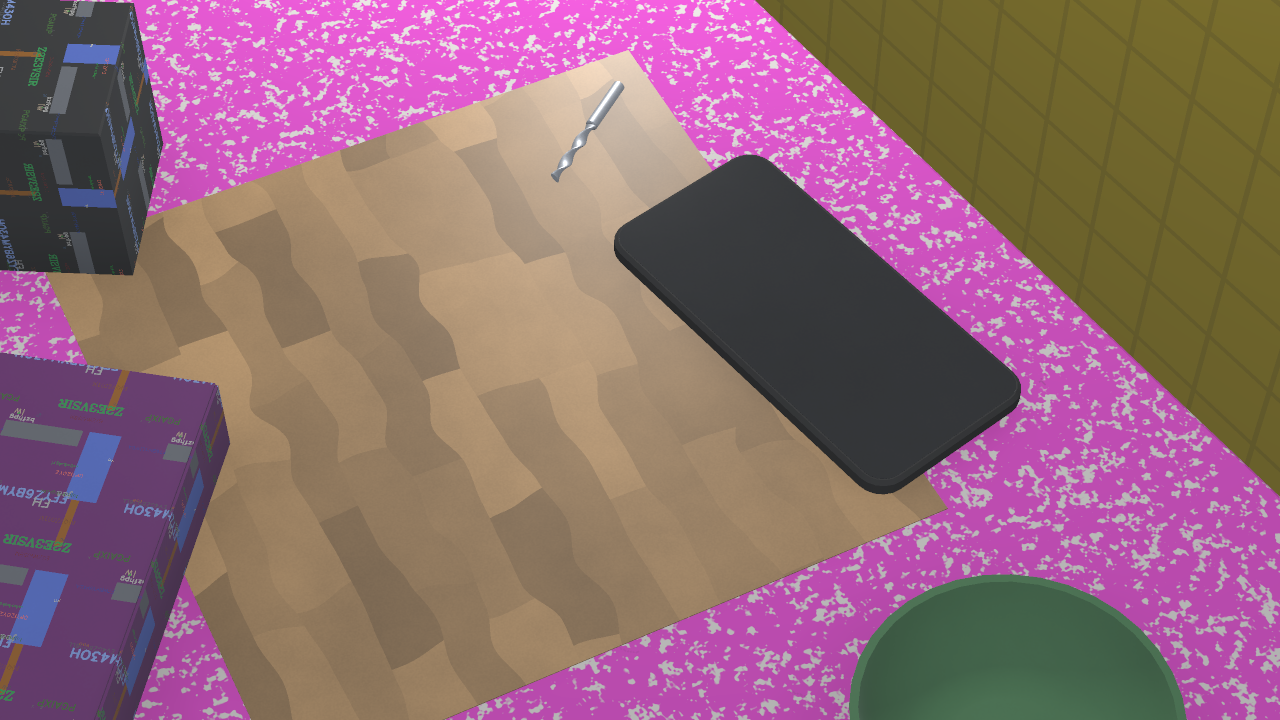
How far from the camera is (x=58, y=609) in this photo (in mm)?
847

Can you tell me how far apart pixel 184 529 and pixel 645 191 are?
23.6cm

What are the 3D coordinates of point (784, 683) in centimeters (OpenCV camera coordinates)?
(4.9, 10.9, 87.0)

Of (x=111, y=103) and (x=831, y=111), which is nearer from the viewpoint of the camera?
(x=111, y=103)

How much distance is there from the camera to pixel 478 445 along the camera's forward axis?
933 mm

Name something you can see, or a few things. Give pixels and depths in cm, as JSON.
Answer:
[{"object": "phone", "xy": [818, 323], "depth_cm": 95.8}]

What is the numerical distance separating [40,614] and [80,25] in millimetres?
236

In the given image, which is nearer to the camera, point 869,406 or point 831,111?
point 869,406

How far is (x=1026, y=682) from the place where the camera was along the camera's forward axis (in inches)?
34.08

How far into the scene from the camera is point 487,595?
2.926 ft

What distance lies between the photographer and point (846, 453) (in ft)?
3.018

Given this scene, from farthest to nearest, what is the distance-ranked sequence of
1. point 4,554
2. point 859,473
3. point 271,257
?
point 271,257
point 859,473
point 4,554

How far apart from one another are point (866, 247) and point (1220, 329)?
1.734 ft

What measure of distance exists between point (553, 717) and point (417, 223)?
0.750ft

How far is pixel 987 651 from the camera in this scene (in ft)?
2.847

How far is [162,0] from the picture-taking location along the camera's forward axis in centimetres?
107.9

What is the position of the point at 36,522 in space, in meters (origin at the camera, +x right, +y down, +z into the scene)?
(-0.204, 0.055, 0.869)

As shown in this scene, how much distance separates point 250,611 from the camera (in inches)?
34.95
